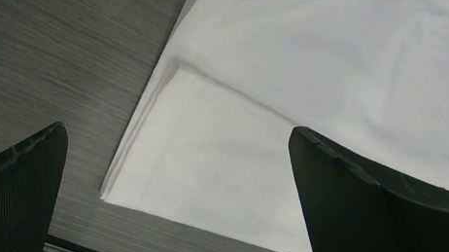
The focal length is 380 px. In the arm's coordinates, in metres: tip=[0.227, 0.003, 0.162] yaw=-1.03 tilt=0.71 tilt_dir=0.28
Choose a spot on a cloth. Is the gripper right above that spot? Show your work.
Cloth: pixel (343, 18)
Spot straight below the gripper: (140, 72)
Error right in the image ≈ 0.169 m
Error up in the image ≈ 0.041 m
Image right, in the arm's axes = (cos(yaw), sin(yaw)) = (cos(-1.03), sin(-1.03)) = (0.515, -0.857)
Image up, in the arm's axes = (-sin(yaw), cos(yaw)) = (0.857, 0.515)
Move = error right * image right + error up * image up = 0.169 * (0.515, -0.857) + 0.041 * (0.857, 0.515) = (0.122, -0.124) m
New position = tip + move = (0.227, 0.003) + (0.122, -0.124) = (0.349, -0.121) m
Length of the move = sqrt(0.122^2 + (-0.124)^2) = 0.174 m
Lined up (within 0.02 m)? 0.174 >= 0.02, so no
